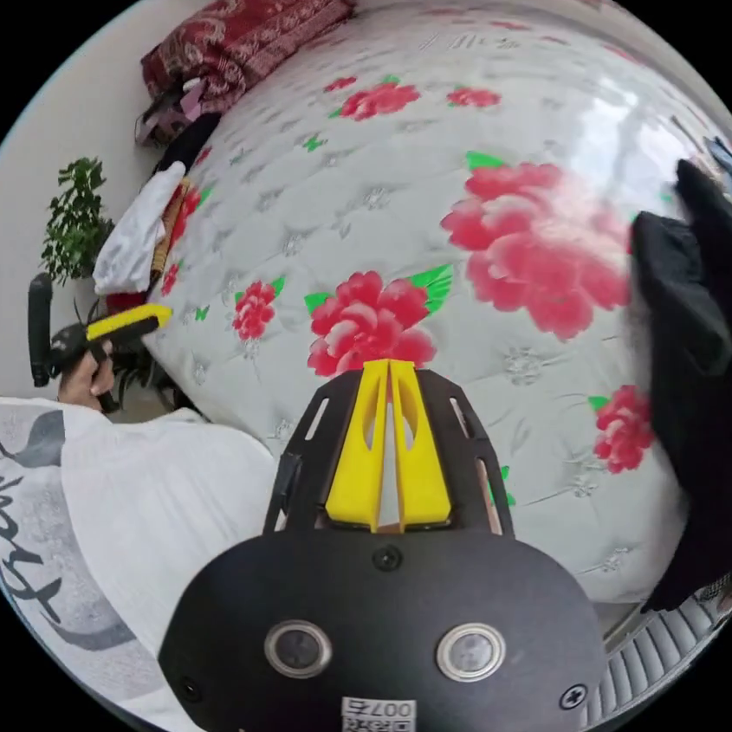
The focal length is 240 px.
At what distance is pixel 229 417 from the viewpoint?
0.33m

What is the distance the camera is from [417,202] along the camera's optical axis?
253 mm

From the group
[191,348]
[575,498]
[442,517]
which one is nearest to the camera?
[442,517]

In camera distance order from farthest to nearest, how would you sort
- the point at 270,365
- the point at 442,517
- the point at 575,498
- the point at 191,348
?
the point at 191,348
the point at 270,365
the point at 575,498
the point at 442,517

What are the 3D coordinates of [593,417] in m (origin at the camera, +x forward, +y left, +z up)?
(0.167, -0.219, -0.049)

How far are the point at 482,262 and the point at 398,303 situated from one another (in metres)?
0.10

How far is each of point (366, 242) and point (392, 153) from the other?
6.34 inches

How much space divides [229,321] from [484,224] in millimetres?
388

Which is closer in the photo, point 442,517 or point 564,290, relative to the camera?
point 442,517

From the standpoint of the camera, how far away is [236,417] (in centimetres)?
32.9

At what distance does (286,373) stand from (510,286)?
27.9 centimetres

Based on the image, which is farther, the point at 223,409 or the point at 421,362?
the point at 223,409

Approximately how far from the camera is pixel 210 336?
37.7cm

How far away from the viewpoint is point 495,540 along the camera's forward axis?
0.04m

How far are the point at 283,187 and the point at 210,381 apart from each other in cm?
35.6

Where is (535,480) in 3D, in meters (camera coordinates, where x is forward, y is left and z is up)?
(0.183, -0.163, -0.110)

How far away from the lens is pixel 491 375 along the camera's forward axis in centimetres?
21.3

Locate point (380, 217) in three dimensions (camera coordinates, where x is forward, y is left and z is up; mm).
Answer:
(272, -17, 185)

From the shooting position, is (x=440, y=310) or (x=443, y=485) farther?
(x=440, y=310)

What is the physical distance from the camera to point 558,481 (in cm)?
17.4

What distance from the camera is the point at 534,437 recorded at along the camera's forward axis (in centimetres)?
19.0

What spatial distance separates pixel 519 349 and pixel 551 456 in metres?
0.11

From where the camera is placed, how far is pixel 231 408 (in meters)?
0.34
